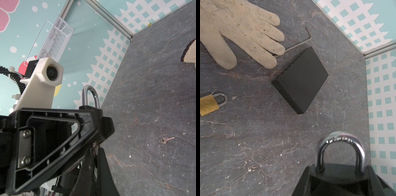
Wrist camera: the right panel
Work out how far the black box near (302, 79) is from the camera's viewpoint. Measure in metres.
0.375
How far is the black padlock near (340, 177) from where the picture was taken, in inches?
2.9
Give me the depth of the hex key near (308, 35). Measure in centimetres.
45.4
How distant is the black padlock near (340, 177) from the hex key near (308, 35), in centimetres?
44.2
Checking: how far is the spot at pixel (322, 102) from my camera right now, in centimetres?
44.6
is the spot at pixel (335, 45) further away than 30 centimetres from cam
yes
